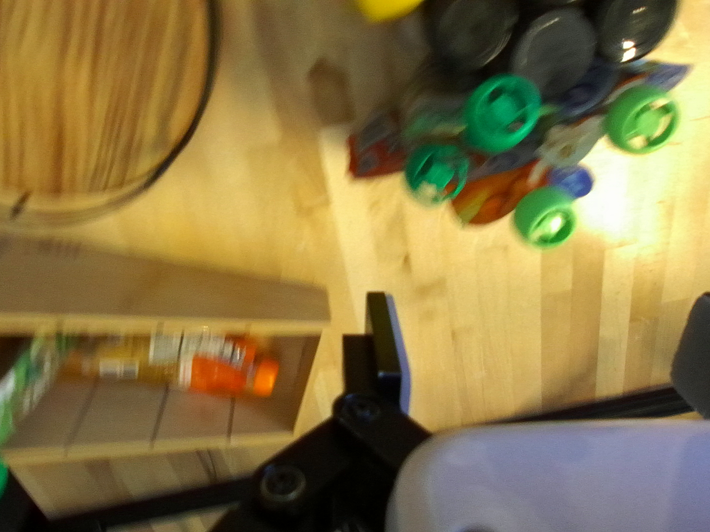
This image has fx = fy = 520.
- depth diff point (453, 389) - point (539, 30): 26.1 cm
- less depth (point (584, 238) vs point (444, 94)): point (444, 94)
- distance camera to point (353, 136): 38.3 cm
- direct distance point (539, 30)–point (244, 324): 26.2 cm
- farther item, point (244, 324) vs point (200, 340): point (200, 340)
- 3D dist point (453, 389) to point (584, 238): 19.0 cm
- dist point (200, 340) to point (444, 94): 28.2 cm
